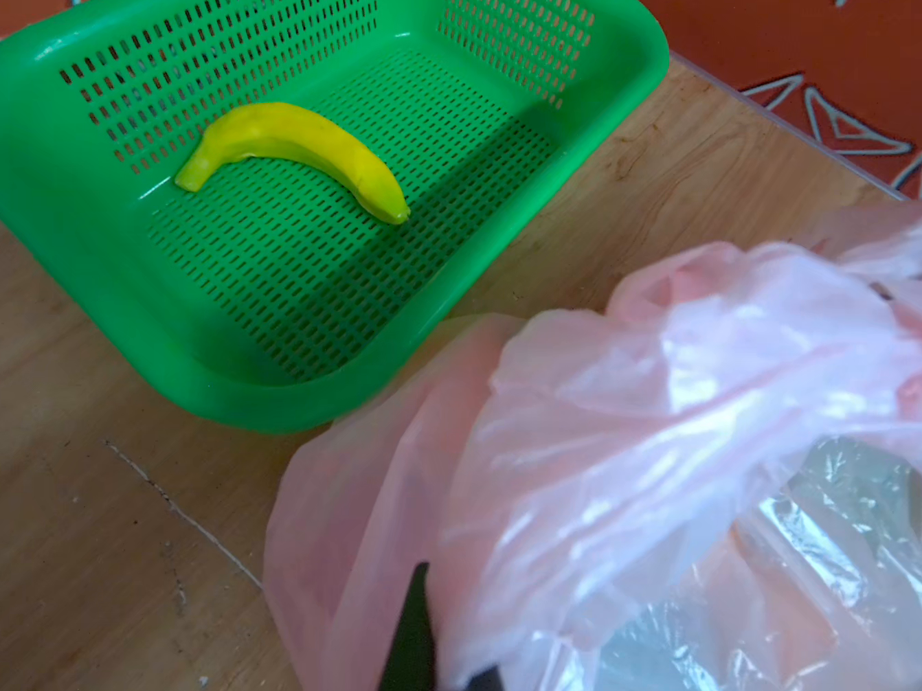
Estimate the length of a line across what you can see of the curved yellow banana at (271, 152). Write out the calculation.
Real span ≈ 13.3 cm
Edges: (201, 141), (390, 172)
Apparent span = sqrt((390 - 201)^2 + (172 - 141)^2) = 192 px
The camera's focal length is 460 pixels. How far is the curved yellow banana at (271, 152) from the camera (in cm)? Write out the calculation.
Distance = focal length * real span / apparent span = 460 * 13.3 / 192 = 31.9 cm
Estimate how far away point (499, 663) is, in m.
0.069
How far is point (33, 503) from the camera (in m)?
0.233
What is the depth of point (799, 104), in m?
0.492
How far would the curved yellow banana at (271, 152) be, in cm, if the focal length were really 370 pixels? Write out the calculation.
Distance = focal length * real span / apparent span = 370 * 13.3 / 192 = 25.6 cm
